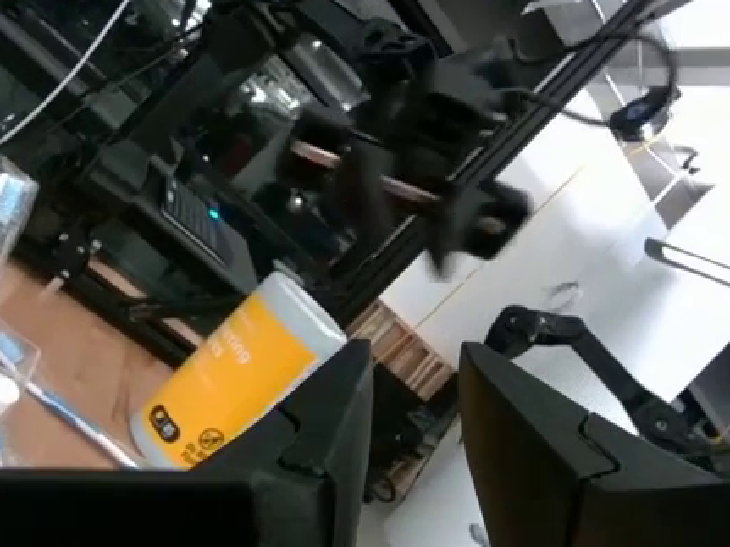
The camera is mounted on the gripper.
From where the picture was taken, the spot at pixel (275,117) is about 3.5 meters away.
A straight line from the spot at pixel (363,268) to the spot at pixel (571,305) would be 3.1 meters long.
In this image, the spot at pixel (632,315) is behind the spot at pixel (378,290) by roughly 2.8 meters.
From the camera's viewpoint, the closer of the spot at pixel (571,305) and the spot at pixel (363,268) is the spot at pixel (363,268).
